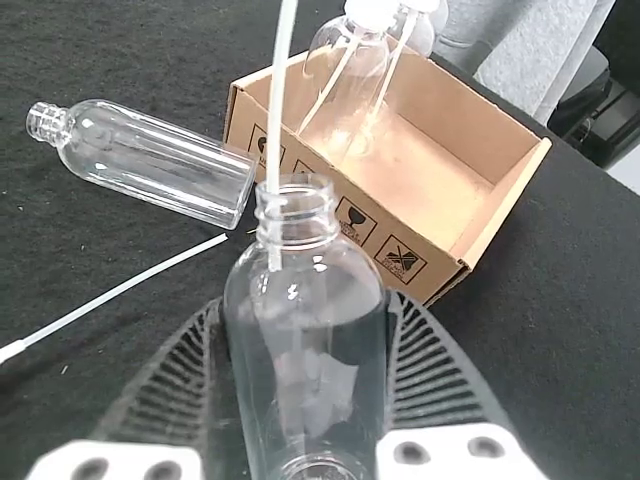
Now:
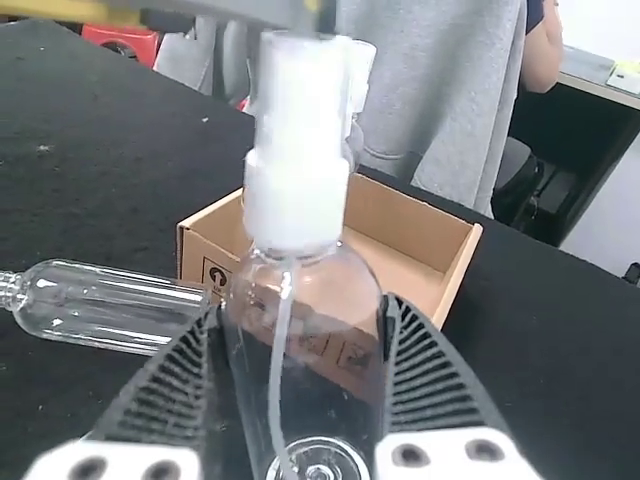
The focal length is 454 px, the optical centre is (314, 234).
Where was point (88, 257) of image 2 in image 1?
[133, 103]
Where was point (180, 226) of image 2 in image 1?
[234, 86]
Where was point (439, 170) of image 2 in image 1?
[508, 68]
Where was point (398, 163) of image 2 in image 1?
[463, 53]
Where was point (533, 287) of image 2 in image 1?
[583, 214]
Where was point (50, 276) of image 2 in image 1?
[95, 117]
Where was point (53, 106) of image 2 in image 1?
out of view
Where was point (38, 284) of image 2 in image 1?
[83, 124]
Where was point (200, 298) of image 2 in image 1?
[243, 166]
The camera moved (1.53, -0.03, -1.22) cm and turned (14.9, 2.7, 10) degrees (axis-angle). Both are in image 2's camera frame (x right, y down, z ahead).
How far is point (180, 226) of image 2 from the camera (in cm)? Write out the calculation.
Match in image 1: (234, 86)
Lens distortion: small
Corrected for the turn = (234, 86) rotated by (-14.9, -2.7, -10) degrees = (202, 225)
Shift in x = 202 − 180 = 22 px
Pixels from centre = 202 − 314 = -112 px
Depth = (focal length × move right − pixels from centre × move ahead) / shift = (454 × 1.53 − (-112) × (-1.22)) / 22 = (694.62 − 136.64) / 22 = 557.98 / 22 = 25.4 cm
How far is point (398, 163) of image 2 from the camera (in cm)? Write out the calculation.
Match in image 1: (463, 53)
Lens distortion: small
Corrected for the turn = (463, 53) rotated by (-14.9, -2.7, -10) degrees = (409, 161)
Shift in x = 409 − 398 = 11 px
Pixels from centre = 409 − 314 = 95 px
Depth = (focal length × move right − pixels from centre × move ahead) / shift = (454 × 1.53 − 95 × (-1.22)) / 11 = (694.62 − (-115.9)) / 11 = 810.52 / 11 = 73.7 cm
